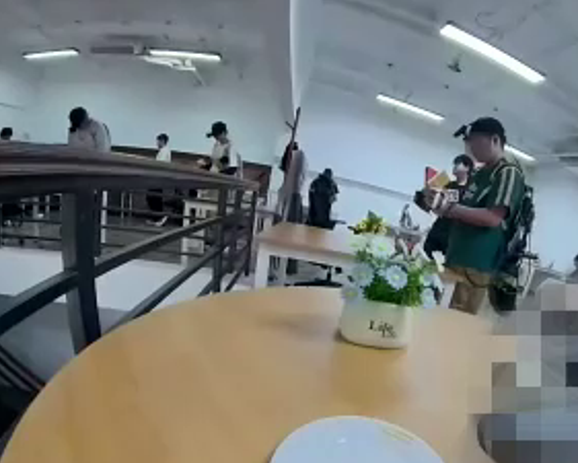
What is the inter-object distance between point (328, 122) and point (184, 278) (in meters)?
5.340

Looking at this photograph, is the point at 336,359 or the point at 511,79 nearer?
the point at 336,359

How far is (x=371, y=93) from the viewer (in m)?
5.859

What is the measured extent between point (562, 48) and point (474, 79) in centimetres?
157.4

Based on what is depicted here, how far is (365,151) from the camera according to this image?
591.8 centimetres

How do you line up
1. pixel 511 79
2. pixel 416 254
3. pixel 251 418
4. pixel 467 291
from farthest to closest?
pixel 511 79
pixel 467 291
pixel 416 254
pixel 251 418

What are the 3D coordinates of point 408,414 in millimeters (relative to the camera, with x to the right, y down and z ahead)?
(123, 203, 288)

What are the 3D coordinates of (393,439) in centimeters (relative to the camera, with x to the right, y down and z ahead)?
(8.7, 19.1, 23.5)

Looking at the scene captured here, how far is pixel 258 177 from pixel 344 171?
5.268ft

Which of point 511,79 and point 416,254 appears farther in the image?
point 511,79

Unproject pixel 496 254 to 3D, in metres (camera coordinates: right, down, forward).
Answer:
(1.072, 0.069, 1.408)

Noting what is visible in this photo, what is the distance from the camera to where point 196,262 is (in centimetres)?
149.3

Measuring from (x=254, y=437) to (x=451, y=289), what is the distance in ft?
4.521

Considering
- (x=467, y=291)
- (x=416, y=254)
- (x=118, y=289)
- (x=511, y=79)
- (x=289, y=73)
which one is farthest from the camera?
(x=511, y=79)

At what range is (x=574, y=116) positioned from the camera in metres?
3.588

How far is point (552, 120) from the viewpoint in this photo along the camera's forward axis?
167.11 inches

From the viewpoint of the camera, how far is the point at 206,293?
1.726m

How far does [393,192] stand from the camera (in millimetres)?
5864

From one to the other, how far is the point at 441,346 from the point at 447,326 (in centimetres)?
14.3

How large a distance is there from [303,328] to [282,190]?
2.414m

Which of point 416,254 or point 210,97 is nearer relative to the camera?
point 416,254

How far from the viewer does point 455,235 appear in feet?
5.122

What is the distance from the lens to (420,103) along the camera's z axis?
5.568 metres
